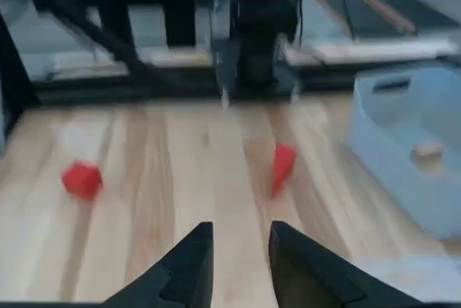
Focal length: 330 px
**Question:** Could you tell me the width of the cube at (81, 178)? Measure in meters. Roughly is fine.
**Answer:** 0.04

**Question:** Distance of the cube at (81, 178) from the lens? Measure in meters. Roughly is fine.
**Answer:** 0.35

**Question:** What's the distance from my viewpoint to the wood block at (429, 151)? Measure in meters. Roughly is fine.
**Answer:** 0.39

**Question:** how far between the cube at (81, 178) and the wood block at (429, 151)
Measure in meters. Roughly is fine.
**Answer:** 0.41

